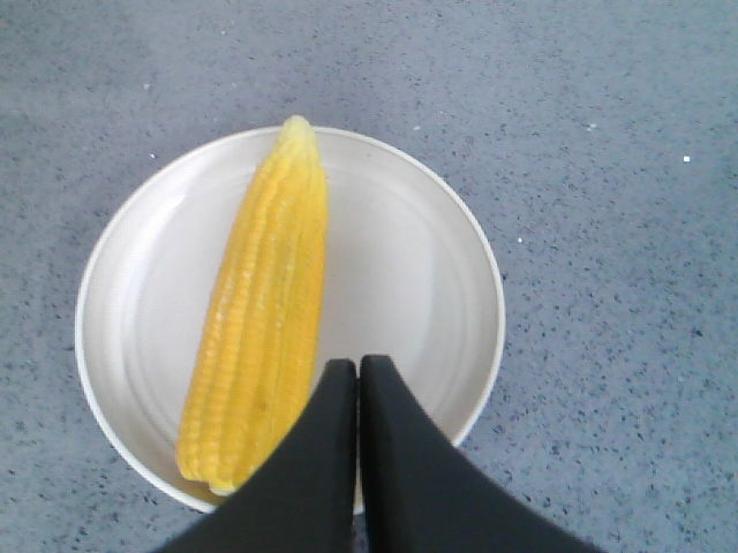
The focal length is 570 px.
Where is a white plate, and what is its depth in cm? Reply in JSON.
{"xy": [413, 285], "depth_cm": 29.8}
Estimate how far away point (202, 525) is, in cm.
6.3
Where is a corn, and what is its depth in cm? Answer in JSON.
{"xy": [251, 375], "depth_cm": 22.6}
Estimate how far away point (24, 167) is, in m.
0.329
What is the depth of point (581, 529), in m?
0.254
